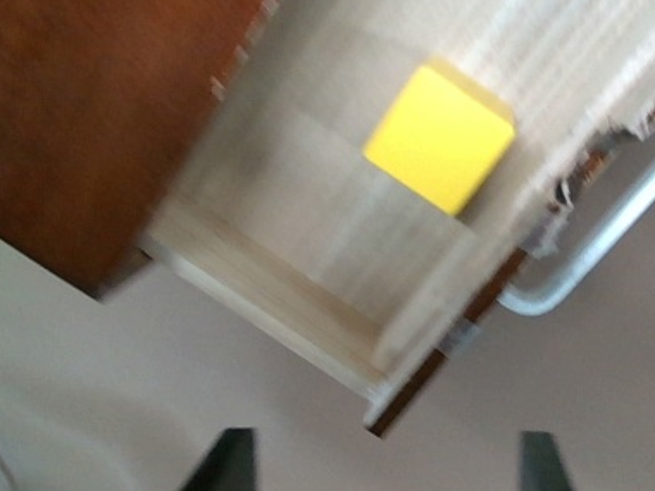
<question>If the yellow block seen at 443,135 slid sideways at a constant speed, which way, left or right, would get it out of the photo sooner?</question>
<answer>right</answer>
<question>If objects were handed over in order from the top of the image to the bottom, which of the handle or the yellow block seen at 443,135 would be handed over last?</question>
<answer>the handle</answer>
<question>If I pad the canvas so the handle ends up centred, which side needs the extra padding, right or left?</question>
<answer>right</answer>
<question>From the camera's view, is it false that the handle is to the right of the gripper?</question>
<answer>no</answer>
